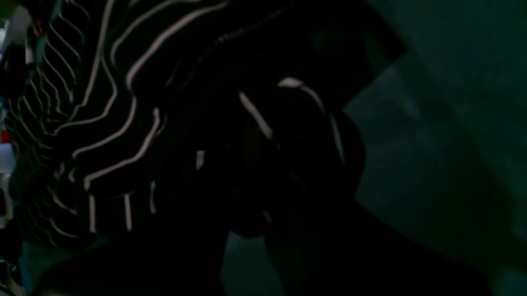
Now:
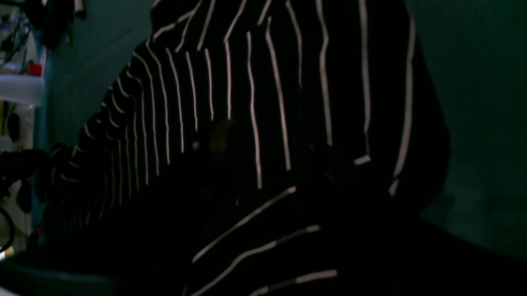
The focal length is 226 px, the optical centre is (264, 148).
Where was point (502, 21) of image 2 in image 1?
out of view
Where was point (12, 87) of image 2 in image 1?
out of view
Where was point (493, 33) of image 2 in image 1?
out of view
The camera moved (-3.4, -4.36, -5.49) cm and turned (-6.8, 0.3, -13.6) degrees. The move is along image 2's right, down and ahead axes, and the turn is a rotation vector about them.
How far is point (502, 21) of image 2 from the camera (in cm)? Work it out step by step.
In image 1: out of view, so can't triangulate
Estimated depth ≈ 12.0 cm
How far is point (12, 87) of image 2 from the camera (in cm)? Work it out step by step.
In image 1: out of view, so can't triangulate
Estimated depth ≈ 53.9 cm
